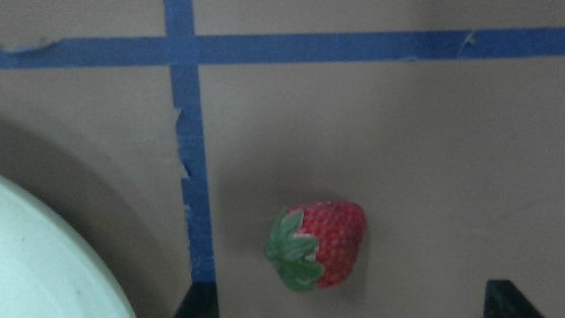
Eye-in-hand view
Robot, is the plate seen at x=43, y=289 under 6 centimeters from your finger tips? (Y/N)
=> N
